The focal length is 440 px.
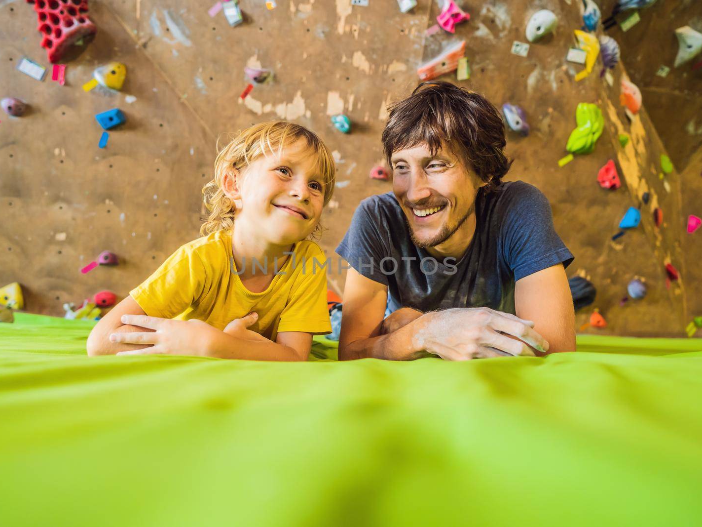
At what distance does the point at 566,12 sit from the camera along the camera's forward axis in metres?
2.26

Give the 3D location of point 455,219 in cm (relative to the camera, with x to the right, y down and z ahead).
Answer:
(25, -10, 105)

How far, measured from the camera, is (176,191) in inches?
86.2

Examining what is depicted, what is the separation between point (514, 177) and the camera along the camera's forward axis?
90.9 inches

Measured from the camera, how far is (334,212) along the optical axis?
226 cm

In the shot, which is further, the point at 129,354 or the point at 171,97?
the point at 171,97

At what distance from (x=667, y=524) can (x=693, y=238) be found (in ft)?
11.1

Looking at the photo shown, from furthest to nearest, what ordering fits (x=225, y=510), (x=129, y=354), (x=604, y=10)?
1. (x=604, y=10)
2. (x=129, y=354)
3. (x=225, y=510)

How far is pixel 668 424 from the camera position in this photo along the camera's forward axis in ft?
1.14

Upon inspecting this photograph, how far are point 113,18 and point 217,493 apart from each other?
255 centimetres

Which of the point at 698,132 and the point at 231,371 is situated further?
the point at 698,132

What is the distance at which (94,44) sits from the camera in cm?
211

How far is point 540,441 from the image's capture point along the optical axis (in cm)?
30

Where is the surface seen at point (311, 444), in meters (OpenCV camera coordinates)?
(-0.03, 0.12, 0.30)

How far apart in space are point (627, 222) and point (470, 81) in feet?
3.64

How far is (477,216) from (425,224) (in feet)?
0.55

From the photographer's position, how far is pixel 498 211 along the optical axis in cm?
110

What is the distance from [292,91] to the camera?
220cm

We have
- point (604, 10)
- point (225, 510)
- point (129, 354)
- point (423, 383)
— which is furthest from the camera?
point (604, 10)

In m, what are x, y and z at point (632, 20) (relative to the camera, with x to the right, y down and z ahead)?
(1.73, -1.49, 2.73)

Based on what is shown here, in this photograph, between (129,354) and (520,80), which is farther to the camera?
(520,80)

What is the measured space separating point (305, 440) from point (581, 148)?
7.90 feet

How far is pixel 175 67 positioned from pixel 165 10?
279 millimetres
